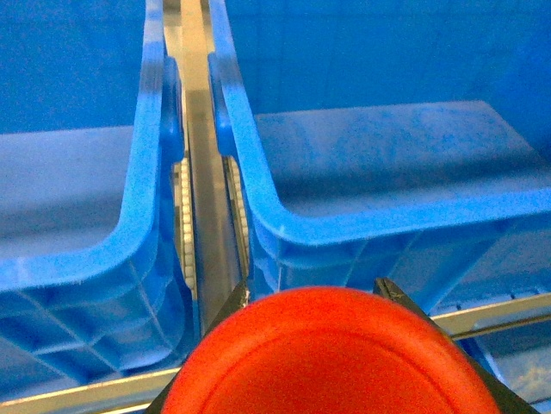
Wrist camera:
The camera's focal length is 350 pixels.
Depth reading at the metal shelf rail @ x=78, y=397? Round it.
25 cm
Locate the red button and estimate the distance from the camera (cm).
x=324, y=357, 7 cm
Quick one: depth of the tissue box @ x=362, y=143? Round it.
Tissue box not found
